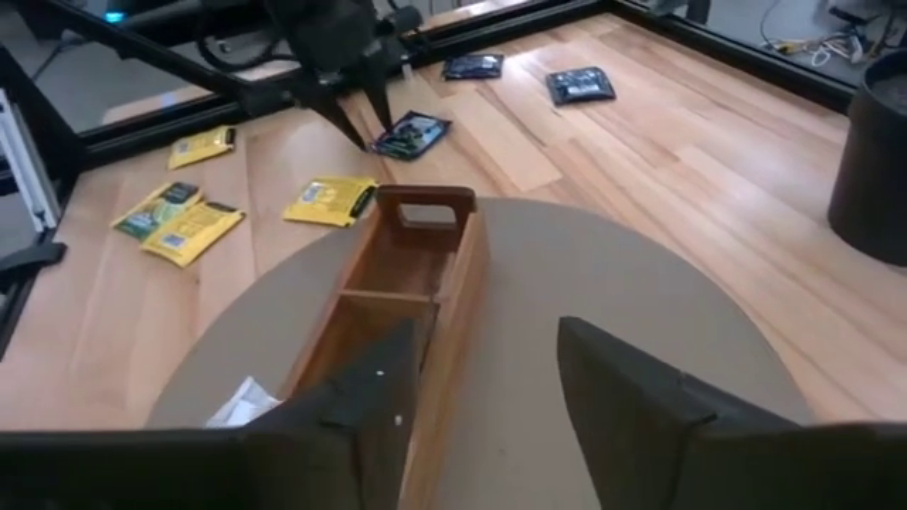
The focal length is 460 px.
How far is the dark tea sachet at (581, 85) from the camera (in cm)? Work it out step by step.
Actual span ~ 6.5 cm
Endpoints: (548, 89), (609, 82)
Span in the image = sqrt((609 - 548)**2 + (89 - 82)**2) = 61 px
Distance from the camera = focal length * actual span / span in the image = 460 * 6.5 / 61 = 49.0 cm
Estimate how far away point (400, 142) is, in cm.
47.9
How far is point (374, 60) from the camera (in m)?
0.428
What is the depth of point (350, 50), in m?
0.402
